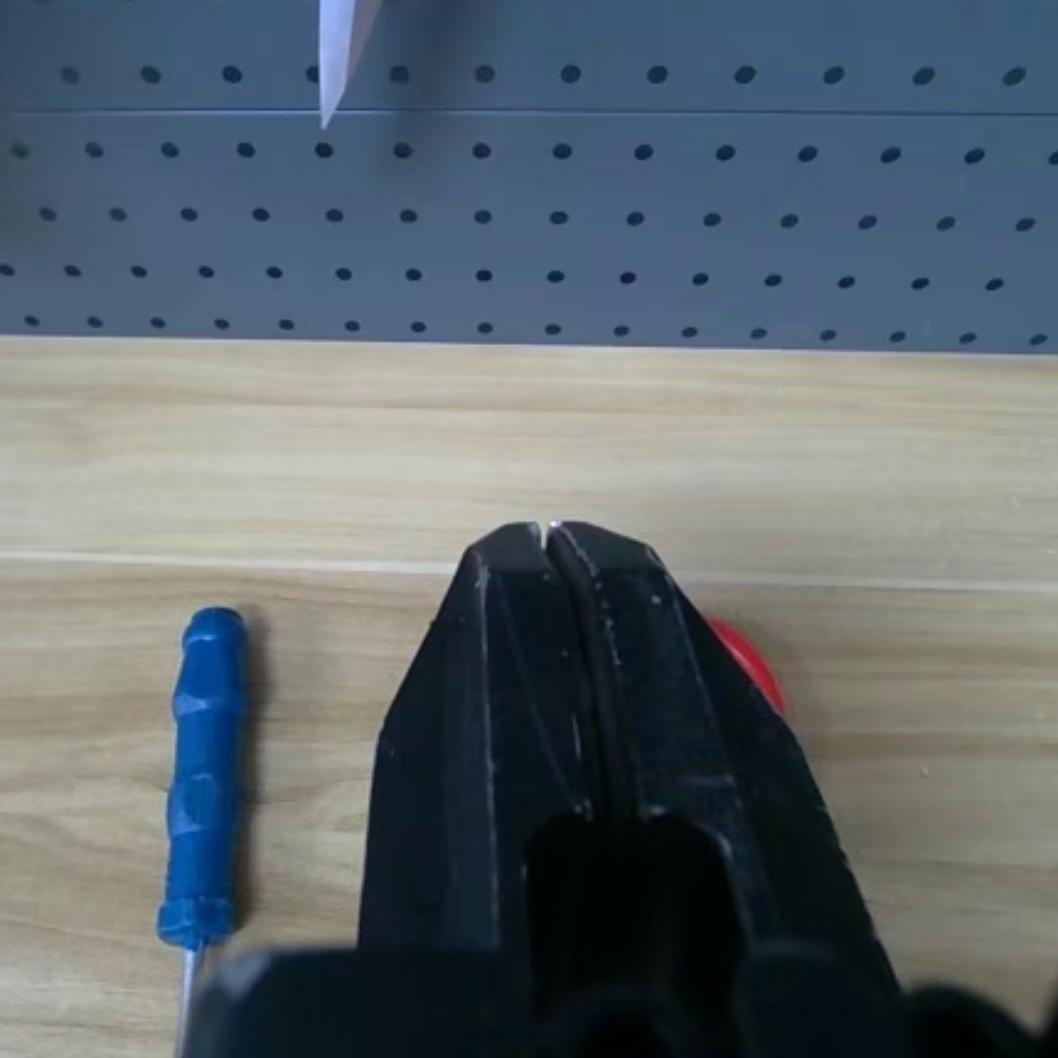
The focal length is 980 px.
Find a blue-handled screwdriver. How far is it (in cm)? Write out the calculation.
Pixel: (202, 773)
Opposite edges: (192, 993), (211, 609)
Apparent span = sqrt((211 - 192)^2 + (993 - 609)^2) = 384 px
Physical span: about 9.1 cm
Distance = focal length * physical span / apparent span = 980 * 9.1 / 384 = 23.2 cm
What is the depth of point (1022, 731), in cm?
25.0
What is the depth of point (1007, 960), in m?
0.217
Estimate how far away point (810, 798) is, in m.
0.067
